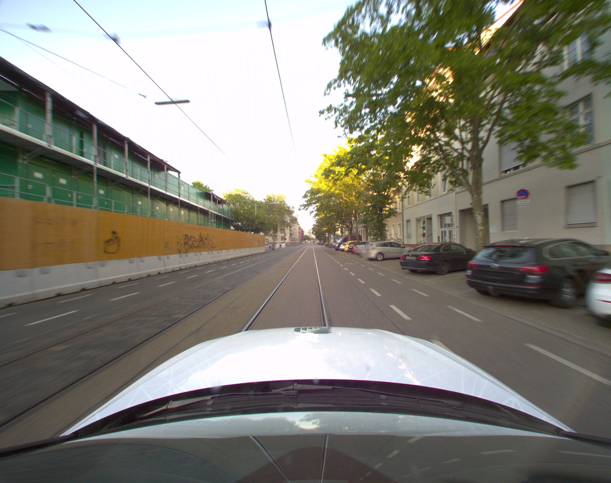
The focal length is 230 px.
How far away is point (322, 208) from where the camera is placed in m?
40.7

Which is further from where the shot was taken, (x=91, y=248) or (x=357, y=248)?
(x=357, y=248)

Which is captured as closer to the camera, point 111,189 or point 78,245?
point 78,245

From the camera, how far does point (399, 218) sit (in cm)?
2799

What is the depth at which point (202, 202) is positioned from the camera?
105ft

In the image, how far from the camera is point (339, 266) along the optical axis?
14.3 meters

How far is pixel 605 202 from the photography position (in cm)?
833

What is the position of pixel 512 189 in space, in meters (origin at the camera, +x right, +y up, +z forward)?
(10.75, 2.67, 12.10)

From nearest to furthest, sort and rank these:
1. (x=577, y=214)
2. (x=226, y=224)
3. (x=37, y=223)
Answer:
(x=37, y=223), (x=577, y=214), (x=226, y=224)

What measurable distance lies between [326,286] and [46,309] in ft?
25.3

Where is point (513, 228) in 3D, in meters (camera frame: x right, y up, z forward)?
(10.79, 0.60, 12.08)

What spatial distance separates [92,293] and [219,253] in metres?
13.1

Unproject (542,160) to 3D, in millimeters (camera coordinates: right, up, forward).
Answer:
(6347, 2135, 6249)

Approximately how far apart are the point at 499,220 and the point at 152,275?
19247 millimetres

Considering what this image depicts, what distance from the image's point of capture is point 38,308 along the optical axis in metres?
6.13

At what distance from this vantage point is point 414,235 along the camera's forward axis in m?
24.1

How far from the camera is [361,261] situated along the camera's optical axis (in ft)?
57.1

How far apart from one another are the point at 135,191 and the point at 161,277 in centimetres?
1085

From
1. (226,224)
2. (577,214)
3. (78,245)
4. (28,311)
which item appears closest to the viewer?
(28,311)

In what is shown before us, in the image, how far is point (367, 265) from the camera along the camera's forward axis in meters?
14.8

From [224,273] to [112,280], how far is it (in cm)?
444

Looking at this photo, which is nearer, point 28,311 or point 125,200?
point 28,311

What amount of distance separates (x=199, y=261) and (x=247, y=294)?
39.0ft
